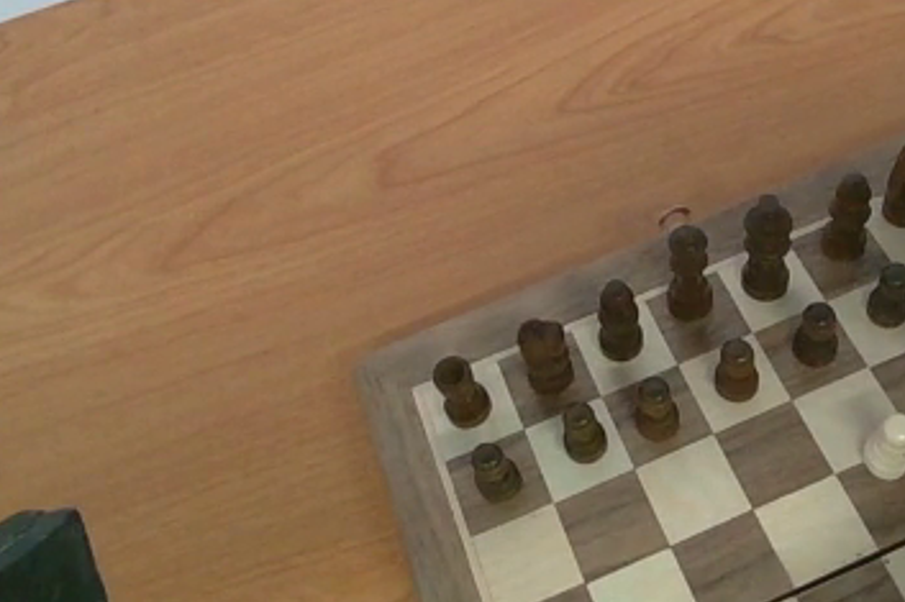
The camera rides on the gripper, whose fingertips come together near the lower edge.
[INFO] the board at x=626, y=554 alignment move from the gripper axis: 25 mm right / 172 mm down
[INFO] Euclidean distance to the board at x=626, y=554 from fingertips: 252 mm
